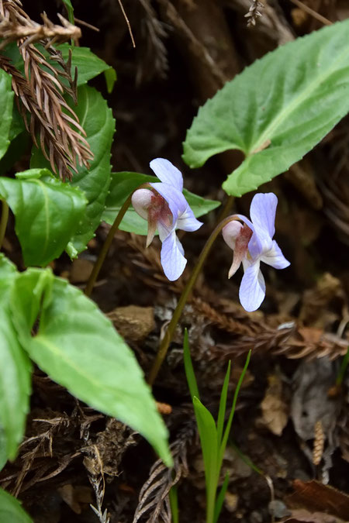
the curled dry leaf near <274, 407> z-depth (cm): 18.6
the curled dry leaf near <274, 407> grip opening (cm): 0.6
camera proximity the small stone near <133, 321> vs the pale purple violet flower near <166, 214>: pale purple violet flower
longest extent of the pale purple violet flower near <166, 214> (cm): 2.1
